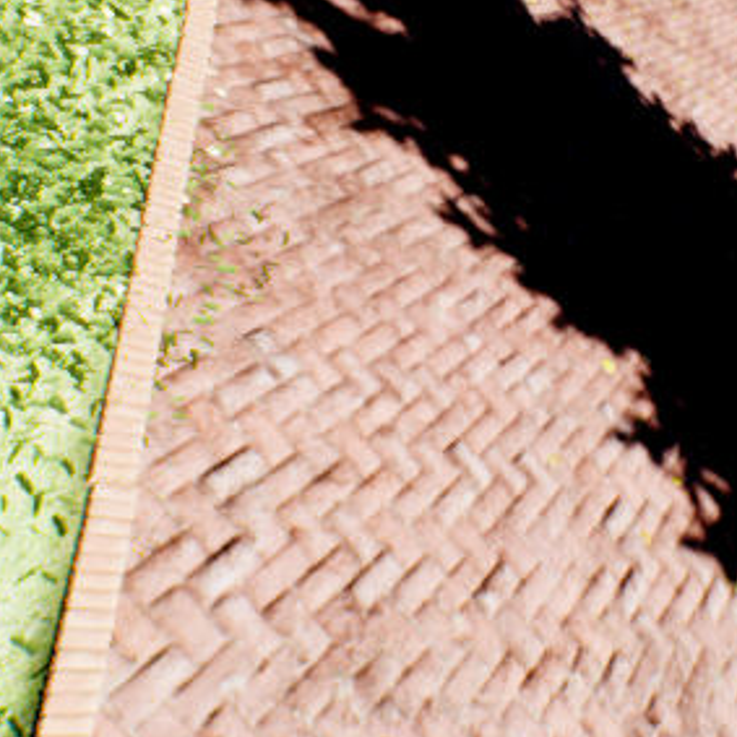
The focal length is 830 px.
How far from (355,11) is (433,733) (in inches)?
196

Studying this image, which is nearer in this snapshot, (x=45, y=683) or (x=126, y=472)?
(x=45, y=683)

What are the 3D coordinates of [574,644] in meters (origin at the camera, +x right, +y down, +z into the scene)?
(1.19, 1.50, 4.98)

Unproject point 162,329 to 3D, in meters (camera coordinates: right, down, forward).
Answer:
(-1.00, -0.25, 4.60)

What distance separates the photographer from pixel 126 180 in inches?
188

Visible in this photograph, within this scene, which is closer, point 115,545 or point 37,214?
point 115,545

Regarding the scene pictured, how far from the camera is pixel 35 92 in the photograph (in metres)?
4.80

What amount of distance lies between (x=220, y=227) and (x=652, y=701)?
3.67 m

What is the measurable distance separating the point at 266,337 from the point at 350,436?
706 millimetres

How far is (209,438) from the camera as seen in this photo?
14.7 feet

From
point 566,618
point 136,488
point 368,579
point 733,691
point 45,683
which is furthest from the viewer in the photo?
point 733,691

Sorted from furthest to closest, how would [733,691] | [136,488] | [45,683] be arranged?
[733,691]
[136,488]
[45,683]

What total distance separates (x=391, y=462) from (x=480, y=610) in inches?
35.6

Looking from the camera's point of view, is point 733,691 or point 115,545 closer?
point 115,545

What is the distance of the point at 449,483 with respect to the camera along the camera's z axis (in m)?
5.02

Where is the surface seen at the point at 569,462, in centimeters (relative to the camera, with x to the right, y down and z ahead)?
(131, 59, 551)

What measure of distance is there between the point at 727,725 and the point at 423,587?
7.22 ft

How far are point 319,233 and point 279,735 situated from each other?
2630mm

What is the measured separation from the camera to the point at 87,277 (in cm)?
453

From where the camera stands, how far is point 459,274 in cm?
573

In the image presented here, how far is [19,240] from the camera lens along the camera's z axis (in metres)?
4.38

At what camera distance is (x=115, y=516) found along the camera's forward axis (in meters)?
4.11

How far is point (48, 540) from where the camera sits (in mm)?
4047
